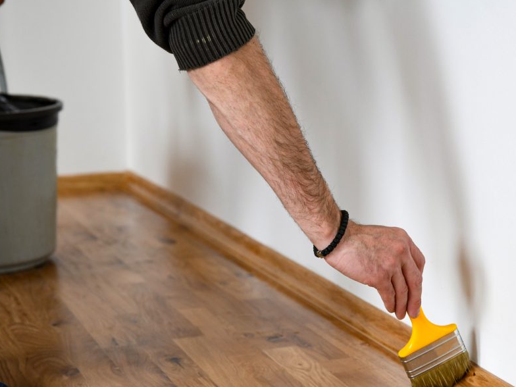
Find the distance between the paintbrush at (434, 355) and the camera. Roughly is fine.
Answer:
1.7 m, roughly.
